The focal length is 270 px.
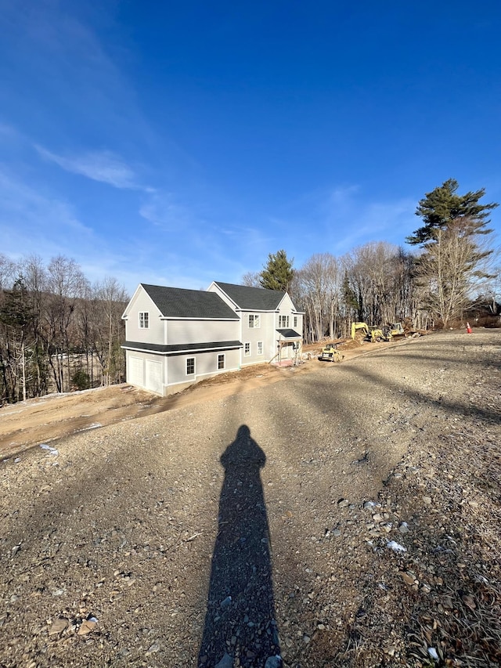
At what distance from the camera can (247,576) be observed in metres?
3.43

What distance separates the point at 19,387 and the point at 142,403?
15.1 meters

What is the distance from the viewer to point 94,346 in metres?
31.7

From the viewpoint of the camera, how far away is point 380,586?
9.96ft

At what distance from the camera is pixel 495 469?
15.6ft

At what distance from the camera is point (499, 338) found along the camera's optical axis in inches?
716

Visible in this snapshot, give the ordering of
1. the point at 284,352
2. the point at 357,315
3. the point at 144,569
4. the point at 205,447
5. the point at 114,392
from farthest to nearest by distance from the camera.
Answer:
1. the point at 357,315
2. the point at 284,352
3. the point at 114,392
4. the point at 205,447
5. the point at 144,569

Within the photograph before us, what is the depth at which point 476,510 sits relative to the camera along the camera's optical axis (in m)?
3.93

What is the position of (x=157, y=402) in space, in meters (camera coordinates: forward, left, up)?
(17.08, 5.82, -4.32)

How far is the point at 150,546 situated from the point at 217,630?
1686mm

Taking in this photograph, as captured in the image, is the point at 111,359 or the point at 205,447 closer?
the point at 205,447

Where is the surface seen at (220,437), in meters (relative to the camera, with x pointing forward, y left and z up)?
(7.99, 0.88, -3.03)

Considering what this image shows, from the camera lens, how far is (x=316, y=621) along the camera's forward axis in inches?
110

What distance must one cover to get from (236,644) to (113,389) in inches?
842

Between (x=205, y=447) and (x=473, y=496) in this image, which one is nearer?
(x=473, y=496)

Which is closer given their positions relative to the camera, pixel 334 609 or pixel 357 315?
pixel 334 609

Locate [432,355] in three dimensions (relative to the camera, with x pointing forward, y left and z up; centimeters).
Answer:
(1580, -1056, -123)

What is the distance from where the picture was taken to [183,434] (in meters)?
8.31

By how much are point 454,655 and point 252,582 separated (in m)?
2.02

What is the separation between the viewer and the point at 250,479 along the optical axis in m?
5.70

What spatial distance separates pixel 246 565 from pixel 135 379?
2008 cm

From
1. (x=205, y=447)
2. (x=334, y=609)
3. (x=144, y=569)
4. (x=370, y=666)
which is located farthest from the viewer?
(x=205, y=447)

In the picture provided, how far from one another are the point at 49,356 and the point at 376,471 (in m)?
30.6
